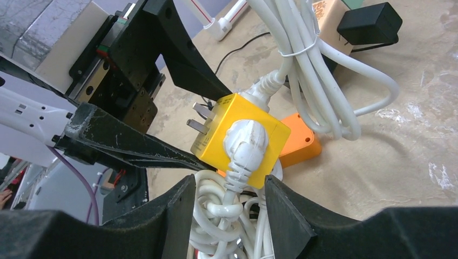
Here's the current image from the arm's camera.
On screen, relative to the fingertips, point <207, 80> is higher.
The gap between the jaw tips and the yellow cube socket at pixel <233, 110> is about 2.1 inches.
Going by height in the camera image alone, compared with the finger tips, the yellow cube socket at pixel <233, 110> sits higher.
